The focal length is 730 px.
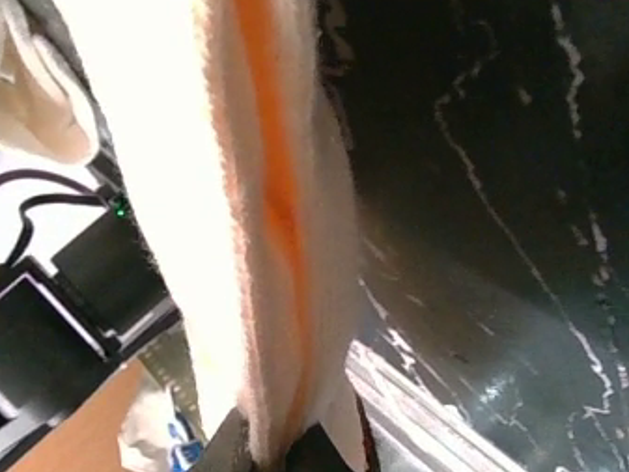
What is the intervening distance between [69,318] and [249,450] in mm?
324

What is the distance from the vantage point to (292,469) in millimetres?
105

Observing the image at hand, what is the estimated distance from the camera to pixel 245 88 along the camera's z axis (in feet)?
0.311

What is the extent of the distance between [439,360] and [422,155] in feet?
0.292

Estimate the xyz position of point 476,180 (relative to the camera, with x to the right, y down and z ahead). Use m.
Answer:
(0.024, -0.008, 0.112)

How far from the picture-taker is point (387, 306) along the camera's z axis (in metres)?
0.198

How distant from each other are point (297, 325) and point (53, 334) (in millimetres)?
310

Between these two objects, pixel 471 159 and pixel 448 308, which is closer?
pixel 471 159

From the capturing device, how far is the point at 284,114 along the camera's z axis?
98mm

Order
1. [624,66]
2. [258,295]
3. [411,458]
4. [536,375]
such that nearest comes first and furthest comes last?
[624,66], [258,295], [536,375], [411,458]

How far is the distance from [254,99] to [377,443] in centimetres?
30.9

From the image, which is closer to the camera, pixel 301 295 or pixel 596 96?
pixel 596 96

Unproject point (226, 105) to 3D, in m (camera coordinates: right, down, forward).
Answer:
(-0.011, -0.016, 0.094)

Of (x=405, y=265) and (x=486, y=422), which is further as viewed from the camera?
(x=486, y=422)

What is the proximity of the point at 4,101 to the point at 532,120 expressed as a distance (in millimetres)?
292

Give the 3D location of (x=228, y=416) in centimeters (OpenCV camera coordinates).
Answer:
(-1.5, 3.2, 12.8)

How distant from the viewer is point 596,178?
0.291 feet

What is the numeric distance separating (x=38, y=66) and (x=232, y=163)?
266mm

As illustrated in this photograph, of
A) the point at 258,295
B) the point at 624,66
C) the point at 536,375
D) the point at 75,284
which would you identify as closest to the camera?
the point at 624,66

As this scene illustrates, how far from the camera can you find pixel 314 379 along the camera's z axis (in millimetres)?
120

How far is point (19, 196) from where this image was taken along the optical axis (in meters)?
0.702

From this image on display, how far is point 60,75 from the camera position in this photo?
0.330 meters

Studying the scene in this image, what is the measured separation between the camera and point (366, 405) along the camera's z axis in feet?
1.122
